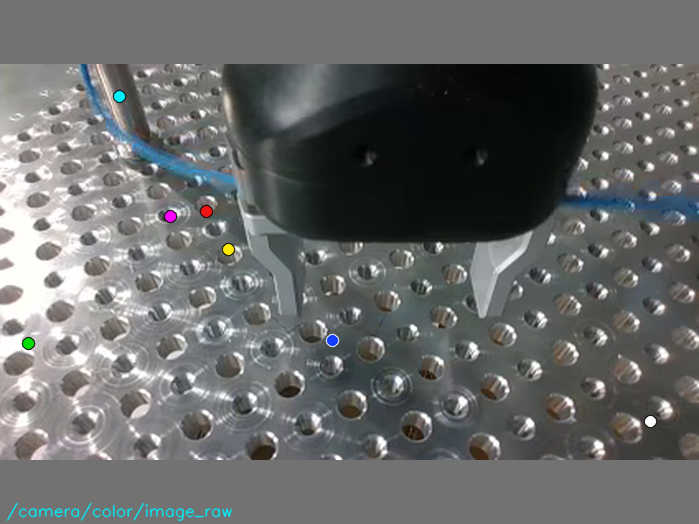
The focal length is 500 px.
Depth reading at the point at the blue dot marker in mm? roughly 165 mm
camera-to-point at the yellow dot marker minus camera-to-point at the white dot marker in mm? roughly 32 mm
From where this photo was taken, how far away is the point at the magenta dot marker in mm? roughly 194 mm
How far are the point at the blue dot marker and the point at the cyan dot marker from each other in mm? roughly 122 mm
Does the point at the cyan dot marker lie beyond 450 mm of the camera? nope
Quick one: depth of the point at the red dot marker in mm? roughly 197 mm
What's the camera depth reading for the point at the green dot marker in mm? roughly 159 mm
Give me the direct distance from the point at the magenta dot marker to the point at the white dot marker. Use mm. roughly 180 mm
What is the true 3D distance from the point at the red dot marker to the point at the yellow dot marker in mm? roughly 22 mm
